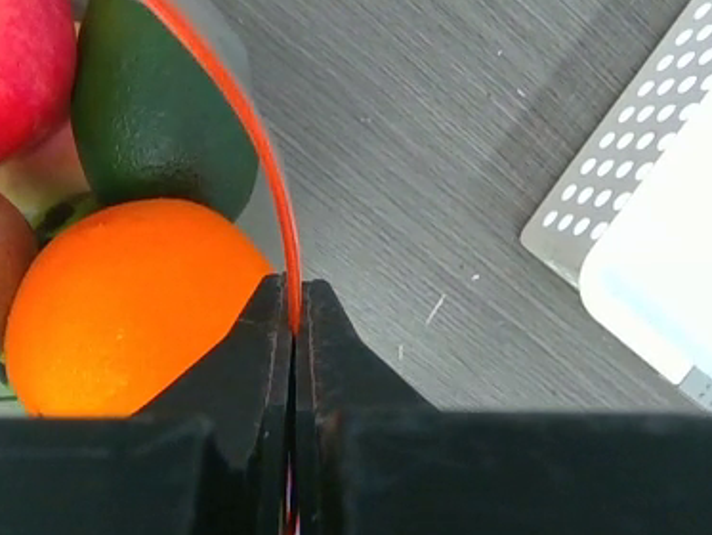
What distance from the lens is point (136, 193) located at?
0.221m

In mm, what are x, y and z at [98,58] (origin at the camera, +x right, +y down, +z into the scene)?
(-77, -62, 215)

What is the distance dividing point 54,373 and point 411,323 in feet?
0.714

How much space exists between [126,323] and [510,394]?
254 mm

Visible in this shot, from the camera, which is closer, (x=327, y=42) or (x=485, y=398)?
(x=327, y=42)

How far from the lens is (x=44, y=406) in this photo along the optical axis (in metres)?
0.177

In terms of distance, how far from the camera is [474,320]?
1.230 feet

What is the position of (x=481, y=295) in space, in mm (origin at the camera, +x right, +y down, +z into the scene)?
(61, 13, 373)

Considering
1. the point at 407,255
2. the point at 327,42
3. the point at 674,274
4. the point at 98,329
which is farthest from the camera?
the point at 674,274

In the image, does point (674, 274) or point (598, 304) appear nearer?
point (598, 304)

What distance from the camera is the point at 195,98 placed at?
0.729 ft

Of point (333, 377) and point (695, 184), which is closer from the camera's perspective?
point (333, 377)

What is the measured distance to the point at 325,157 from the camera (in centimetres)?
34.4

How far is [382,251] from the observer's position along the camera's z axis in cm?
35.8

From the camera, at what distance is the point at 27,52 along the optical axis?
19.1 centimetres

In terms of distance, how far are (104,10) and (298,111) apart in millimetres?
131

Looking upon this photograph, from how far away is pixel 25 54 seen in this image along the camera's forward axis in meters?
0.191

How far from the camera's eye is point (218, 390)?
0.088 metres

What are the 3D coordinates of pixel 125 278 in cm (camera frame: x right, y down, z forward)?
(-5.6, 0.3, 17.8)

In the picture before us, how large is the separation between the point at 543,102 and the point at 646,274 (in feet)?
0.338

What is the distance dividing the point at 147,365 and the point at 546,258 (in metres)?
0.212

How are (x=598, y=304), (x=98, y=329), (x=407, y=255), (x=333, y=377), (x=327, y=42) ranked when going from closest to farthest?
(x=333, y=377) → (x=98, y=329) → (x=598, y=304) → (x=327, y=42) → (x=407, y=255)

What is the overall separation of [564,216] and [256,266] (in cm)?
18.3
